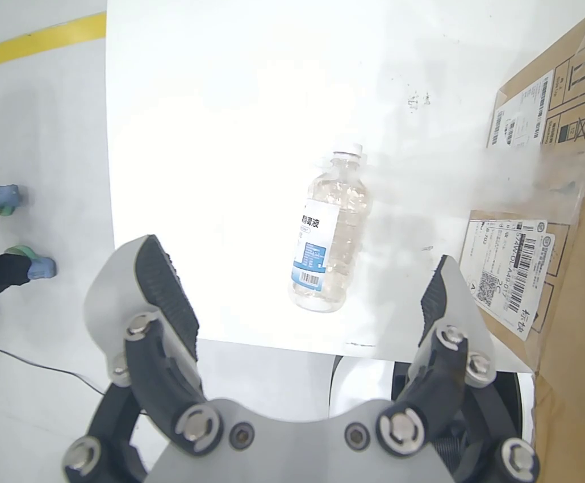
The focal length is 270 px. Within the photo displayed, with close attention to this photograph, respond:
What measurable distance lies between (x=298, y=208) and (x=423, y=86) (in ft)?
0.64

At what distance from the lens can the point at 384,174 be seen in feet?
1.02

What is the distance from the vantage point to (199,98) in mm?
345

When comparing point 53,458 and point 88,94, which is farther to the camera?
point 53,458

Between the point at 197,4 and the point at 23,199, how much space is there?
1.39 m

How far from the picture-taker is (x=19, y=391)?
4.425 ft

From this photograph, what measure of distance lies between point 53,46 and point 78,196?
0.63 metres

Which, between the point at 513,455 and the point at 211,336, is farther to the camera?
the point at 211,336

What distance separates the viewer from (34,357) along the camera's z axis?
4.243 ft

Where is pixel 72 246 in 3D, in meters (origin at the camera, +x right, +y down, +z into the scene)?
(-0.950, 0.023, 1.164)

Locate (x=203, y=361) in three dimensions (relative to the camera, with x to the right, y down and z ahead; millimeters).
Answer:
(-363, 489, 1101)

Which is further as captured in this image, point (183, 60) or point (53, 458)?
point (53, 458)

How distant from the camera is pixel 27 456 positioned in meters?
1.42

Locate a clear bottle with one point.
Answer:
(331, 237)

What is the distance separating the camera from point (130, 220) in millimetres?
392

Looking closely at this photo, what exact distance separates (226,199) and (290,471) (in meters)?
0.33

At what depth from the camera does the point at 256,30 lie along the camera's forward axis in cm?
32.0

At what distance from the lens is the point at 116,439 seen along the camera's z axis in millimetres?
68
